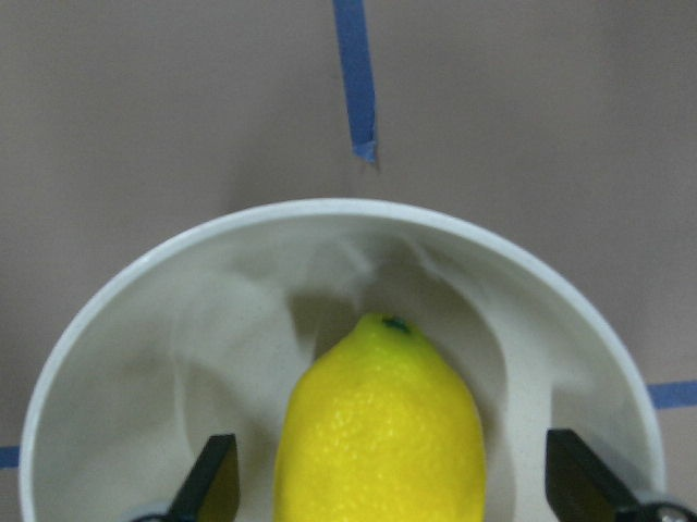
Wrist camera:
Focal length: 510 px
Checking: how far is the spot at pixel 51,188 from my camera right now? 18.7 cm
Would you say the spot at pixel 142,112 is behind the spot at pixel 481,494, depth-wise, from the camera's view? yes
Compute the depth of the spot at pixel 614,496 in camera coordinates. 11.0 cm
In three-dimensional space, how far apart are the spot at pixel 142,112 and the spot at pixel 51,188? 4.6 cm
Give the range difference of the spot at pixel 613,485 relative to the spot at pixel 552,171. -5.6 cm
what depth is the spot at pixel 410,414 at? 13.0 cm
